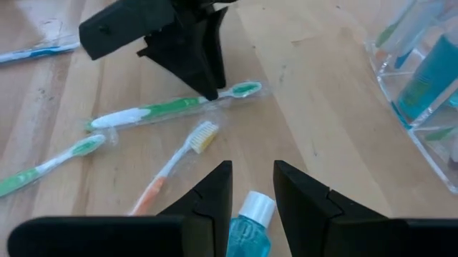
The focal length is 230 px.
- After turning this image a quarter turn counterclockwise, is the blue white-capped tube at 250,221 above or below the orange-handled toothbrush at 172,165?
- Above
- Using the usual image convention with the origin at the top-left corner, which has a greater row index: the blue white-capped tube at 250,221 or the orange-handled toothbrush at 172,165?
- The blue white-capped tube
